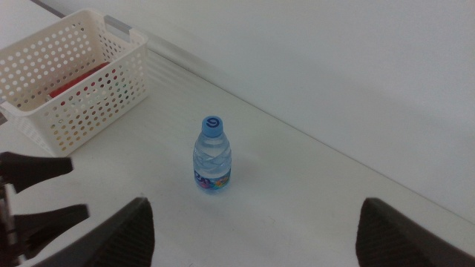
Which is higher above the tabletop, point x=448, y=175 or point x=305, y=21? It's point x=305, y=21.
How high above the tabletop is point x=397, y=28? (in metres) Its height is 0.289 meters.
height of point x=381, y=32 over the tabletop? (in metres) Its height is 0.275 meters.
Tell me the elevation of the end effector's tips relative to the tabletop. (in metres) The drop is 0.419 meters.
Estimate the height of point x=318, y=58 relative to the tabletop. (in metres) Its height is 0.188 meters.
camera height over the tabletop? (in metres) The camera is at 0.528 meters.
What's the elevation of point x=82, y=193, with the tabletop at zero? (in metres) It's 0.000 meters up.
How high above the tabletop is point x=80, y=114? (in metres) It's 0.081 meters up.
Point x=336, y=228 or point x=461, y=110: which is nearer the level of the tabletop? Point x=336, y=228 is lower.
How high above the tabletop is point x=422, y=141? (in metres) Its height is 0.119 meters.
